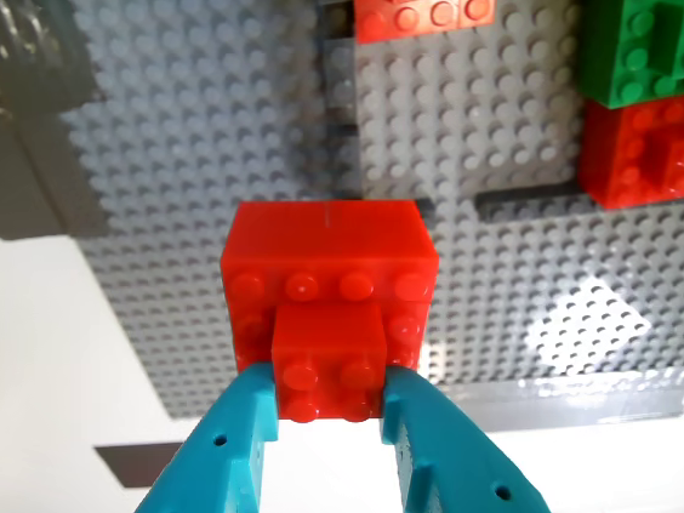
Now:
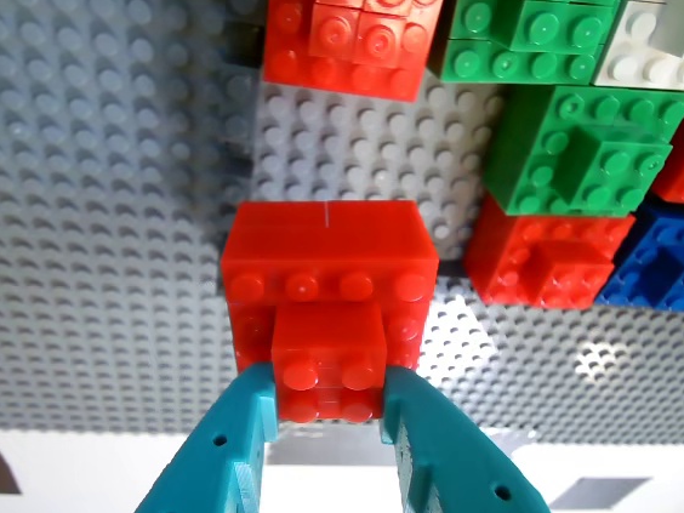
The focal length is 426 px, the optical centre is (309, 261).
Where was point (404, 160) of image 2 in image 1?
[494, 91]
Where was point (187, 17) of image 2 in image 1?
[288, 22]
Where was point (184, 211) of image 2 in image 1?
[305, 189]
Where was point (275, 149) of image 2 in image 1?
[374, 114]
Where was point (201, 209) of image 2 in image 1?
[319, 183]
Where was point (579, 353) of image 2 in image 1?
out of view
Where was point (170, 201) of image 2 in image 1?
[293, 184]
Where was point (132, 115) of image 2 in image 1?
[256, 115]
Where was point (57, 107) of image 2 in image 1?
[201, 123]
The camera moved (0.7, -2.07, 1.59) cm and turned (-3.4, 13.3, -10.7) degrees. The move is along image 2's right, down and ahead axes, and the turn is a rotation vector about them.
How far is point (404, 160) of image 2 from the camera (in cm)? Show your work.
In image 1: (494, 91)
Lens distortion: small
Without the rotation = (494, 91) rotated by (3.4, -13.3, 10.7) degrees = (417, 102)
Disparity in y = 102 - 160 = -58 px
Pixels from centre = 102 - 261 = -159 px
Depth = (focal length * move down - pixels from centre * move ahead) / disparity = (426 * (-2.07) - (-159) * 1.59) / (-58) = (-881.82 - (-252.81)) / (-58) = -629.01 / (-58) = 10.8 cm
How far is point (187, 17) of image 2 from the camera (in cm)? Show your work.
In image 1: (288, 22)
Lens distortion: small
Without the rotation = (288, 22) rotated by (3.4, -13.3, 10.7) degrees = (235, -29)
Disparity in x = 235 - 187 = 48 px
Pixels from centre = 235 - 309 = -74 px
Depth = (focal length * move right - pixels from centre * move ahead) / disparity = (426 * 0.7 - (-74) * 1.59) / 48 = (298.2 - (-117.66)) / 48 = 415.86 / 48 = 8.7 cm
